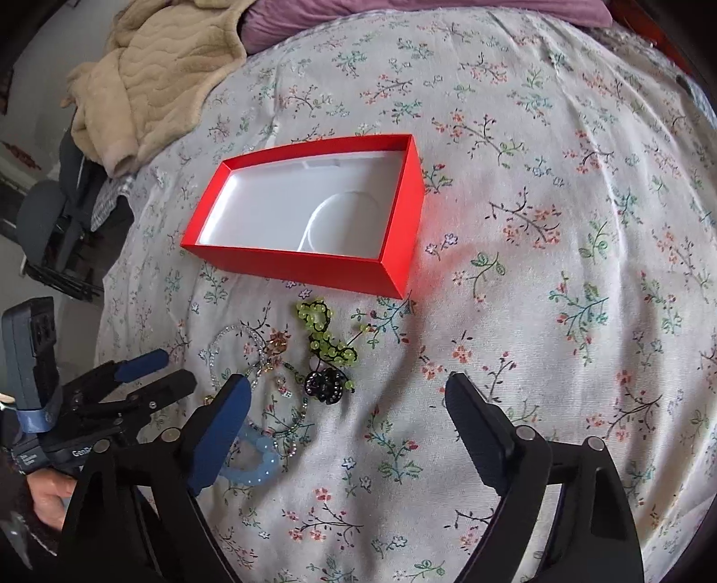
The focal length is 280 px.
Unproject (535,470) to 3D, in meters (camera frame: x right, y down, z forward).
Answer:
(0.048, 0.043, 0.049)

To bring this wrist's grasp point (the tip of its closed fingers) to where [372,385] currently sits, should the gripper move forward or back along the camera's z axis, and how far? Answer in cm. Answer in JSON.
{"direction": "forward", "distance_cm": 4.0}

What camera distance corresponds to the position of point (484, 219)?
6.68 inches

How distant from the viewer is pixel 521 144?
0.168 meters

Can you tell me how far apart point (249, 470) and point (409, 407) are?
139 millimetres

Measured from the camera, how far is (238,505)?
170mm

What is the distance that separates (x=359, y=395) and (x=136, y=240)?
530mm

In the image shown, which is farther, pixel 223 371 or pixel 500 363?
pixel 223 371

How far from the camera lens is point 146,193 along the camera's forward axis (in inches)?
19.01

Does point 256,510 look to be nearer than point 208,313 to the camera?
Yes

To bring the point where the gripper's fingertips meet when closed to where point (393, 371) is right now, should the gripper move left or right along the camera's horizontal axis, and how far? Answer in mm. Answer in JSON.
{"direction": "right", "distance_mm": 25}

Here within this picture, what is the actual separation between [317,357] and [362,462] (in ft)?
0.253

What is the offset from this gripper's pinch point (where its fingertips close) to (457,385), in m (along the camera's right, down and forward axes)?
(0.038, -0.006, -0.037)

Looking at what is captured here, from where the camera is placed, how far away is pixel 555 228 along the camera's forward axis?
0.143 meters

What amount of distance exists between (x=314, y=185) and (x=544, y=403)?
213 millimetres

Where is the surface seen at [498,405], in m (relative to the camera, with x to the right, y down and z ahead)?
(0.086, 0.059, 0.136)

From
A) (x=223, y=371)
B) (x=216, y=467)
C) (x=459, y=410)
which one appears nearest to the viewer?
(x=216, y=467)

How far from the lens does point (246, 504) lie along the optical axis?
169 millimetres

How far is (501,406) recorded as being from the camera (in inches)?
5.32

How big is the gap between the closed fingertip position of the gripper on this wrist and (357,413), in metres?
0.052

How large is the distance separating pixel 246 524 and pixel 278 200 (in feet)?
0.884

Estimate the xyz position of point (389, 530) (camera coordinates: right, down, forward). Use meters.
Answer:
(0.024, 0.143, 0.129)

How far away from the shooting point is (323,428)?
0.173 m

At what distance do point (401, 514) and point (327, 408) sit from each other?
88 mm

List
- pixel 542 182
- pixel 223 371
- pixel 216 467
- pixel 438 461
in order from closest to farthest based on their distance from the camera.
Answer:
pixel 216 467
pixel 438 461
pixel 542 182
pixel 223 371

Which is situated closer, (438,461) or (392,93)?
(438,461)

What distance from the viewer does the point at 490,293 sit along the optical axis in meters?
0.152
